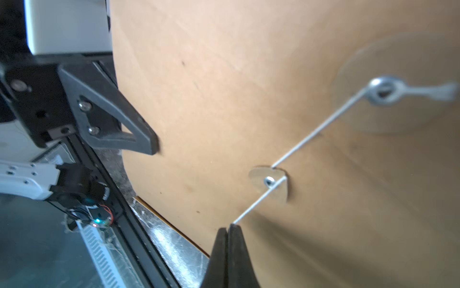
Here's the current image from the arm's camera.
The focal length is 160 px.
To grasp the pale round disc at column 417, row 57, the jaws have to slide right.
